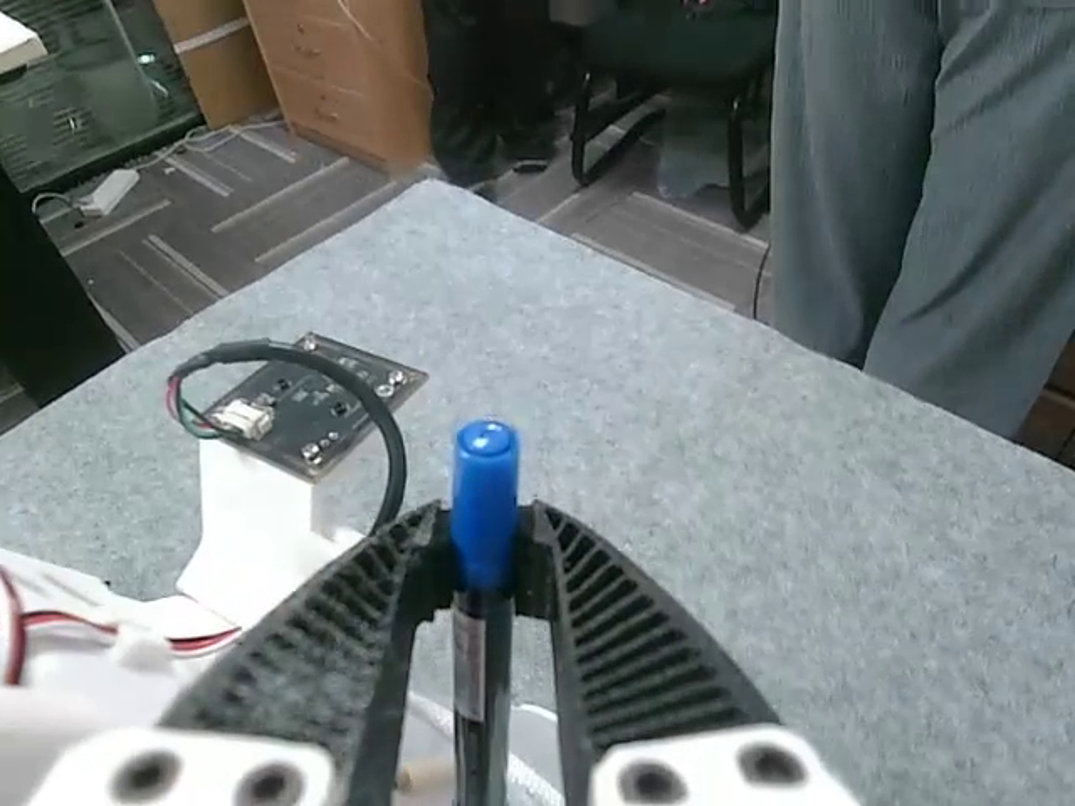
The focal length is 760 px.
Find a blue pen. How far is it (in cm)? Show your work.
Position in the image: (487, 444)
Endpoints: (454, 612), (513, 612)
Apparent size = 513 - 454 = 59 px
Physical size ≈ 1.0 cm
Depth = focal length × physical size / apparent size = 760 × 1.0 / 59 = 12.9 cm
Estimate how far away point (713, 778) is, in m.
0.072
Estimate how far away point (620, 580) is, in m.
0.108
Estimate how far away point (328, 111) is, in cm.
206.8
